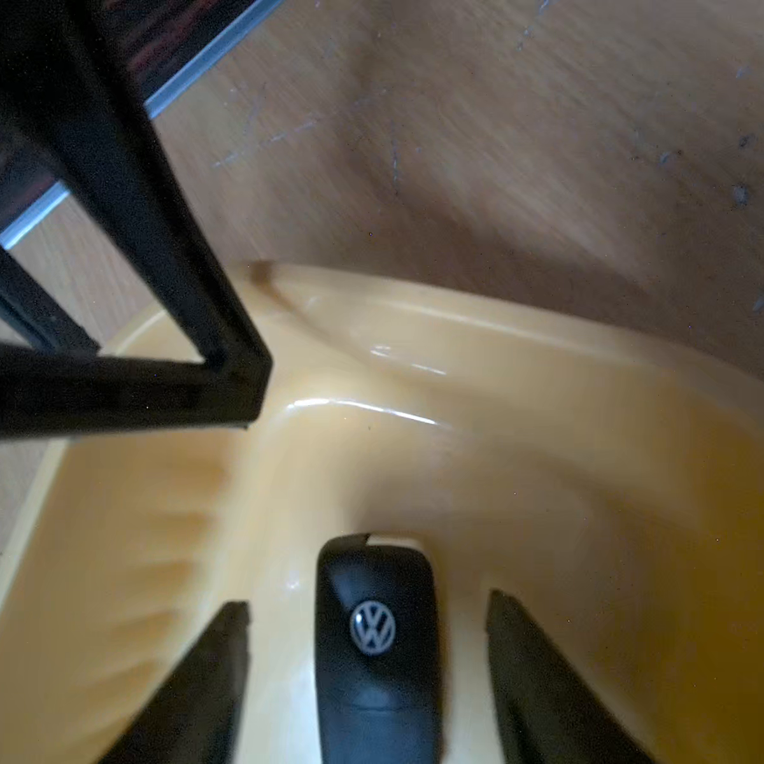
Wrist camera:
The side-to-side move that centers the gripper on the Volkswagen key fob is 5mm to the right.
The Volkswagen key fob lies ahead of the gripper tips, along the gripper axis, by 12mm.
